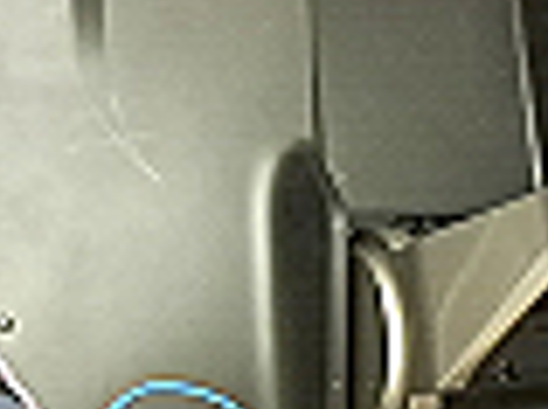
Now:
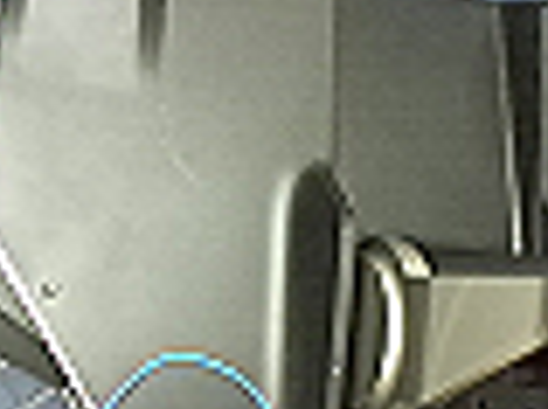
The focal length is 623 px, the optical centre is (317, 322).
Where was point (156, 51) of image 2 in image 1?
[99, 28]
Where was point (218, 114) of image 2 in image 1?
[178, 96]
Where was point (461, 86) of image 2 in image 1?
[468, 24]
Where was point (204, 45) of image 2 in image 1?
[154, 13]
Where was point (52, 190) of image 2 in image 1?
out of view
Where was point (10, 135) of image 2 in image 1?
out of view
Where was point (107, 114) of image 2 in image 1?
[47, 111]
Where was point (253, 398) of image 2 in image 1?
out of view
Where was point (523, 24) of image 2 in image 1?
out of view
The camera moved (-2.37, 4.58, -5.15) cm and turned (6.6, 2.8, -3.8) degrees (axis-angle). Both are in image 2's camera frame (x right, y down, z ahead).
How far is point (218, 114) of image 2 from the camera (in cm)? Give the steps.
Match in image 1: (178, 96)
Lens distortion: small
With the camera's turn undone = (178, 96) rotated by (-6.6, -2.8, 3.8) degrees = (164, 163)
Shift in x = 164 − 218 = -54 px
Pixels from centre = 164 − 317 = -153 px
Depth = (focal length × move right − pixels from centre × move ahead) / shift = (623 × (-2.37) − (-153) × (-5.15)) / (-54) = (-1476.51 − 787.95) / (-54) = -2264.46 / (-54) = 41.9 cm
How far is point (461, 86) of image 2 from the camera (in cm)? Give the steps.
Match in image 1: (468, 24)
Lens distortion: small
With the camera's turn undone = (468, 24) rotated by (-6.6, -2.8, 3.8) degrees = (446, 119)
Shift in y = 119 − 86 = 33 px
Pixels from centre = 119 − 322 = -203 px
Depth = (focal length × move down − pixels from centre × move ahead) / shift = (623 × 4.58 − (-203) × (-5.15)) / 33 = (2853.34 − 1045.45) / 33 = 1807.89 / 33 = 54.8 cm
